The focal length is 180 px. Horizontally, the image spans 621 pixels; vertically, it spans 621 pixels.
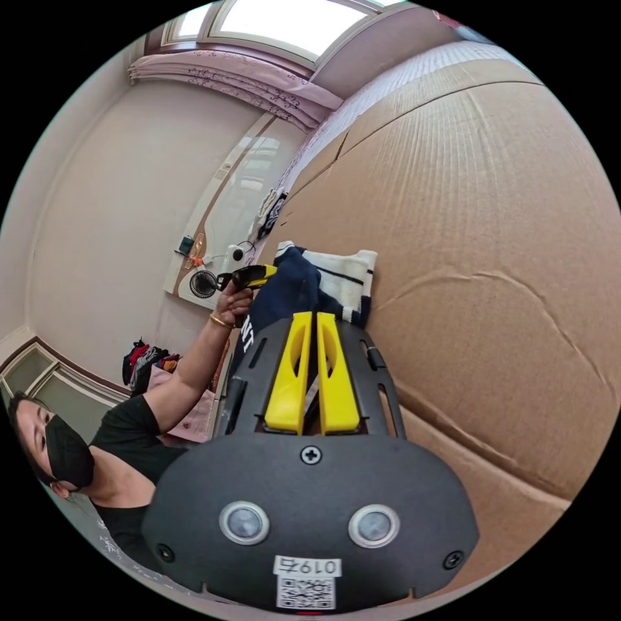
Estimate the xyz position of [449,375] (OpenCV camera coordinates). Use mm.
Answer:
(252, 97, 262)

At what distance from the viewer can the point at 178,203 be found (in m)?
3.415

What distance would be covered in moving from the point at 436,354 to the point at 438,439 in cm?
16.2

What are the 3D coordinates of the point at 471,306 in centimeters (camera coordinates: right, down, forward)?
(29.6, -2.9, 25.6)

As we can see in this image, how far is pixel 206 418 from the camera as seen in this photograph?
12.634ft

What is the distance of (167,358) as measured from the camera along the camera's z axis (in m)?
3.895

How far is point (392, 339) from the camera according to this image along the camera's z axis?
39.5 cm

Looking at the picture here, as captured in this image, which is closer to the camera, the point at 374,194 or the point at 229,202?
the point at 374,194

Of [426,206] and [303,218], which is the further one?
[303,218]

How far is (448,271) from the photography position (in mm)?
309

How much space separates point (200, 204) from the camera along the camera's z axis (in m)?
3.616

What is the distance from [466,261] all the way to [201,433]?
569.7cm

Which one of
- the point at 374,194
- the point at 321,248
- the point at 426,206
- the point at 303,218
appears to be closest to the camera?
the point at 426,206

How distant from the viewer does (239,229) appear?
403.0 cm

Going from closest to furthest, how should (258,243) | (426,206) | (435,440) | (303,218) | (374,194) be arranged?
(435,440)
(426,206)
(374,194)
(303,218)
(258,243)

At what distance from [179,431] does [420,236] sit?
5787 mm

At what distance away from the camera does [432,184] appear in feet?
1.203

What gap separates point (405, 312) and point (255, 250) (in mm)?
3502

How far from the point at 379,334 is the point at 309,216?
1147 mm

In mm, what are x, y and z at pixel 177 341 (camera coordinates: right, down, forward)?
(-3971, 589, 4509)

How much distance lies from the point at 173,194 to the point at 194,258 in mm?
2068

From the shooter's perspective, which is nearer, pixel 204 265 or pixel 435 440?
pixel 435 440

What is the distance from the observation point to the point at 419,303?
35.8 centimetres
